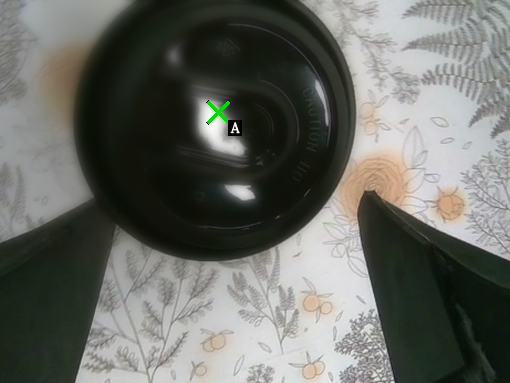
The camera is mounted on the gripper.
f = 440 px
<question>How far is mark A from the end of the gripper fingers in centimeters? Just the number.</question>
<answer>4.1</answer>
